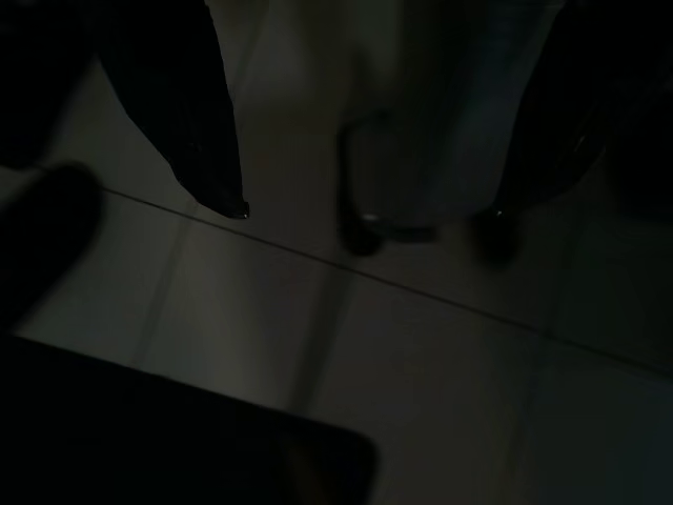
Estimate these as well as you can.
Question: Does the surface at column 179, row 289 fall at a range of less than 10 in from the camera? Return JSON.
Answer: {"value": false}

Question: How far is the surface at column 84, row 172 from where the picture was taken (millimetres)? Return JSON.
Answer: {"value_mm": 614}

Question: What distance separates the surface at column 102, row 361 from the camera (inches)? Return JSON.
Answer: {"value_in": 24.4}

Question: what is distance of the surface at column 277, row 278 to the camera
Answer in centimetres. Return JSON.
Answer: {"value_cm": 64.7}

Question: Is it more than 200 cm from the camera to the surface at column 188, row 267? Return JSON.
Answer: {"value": false}

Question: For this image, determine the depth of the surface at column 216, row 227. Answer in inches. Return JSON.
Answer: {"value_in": 25.2}

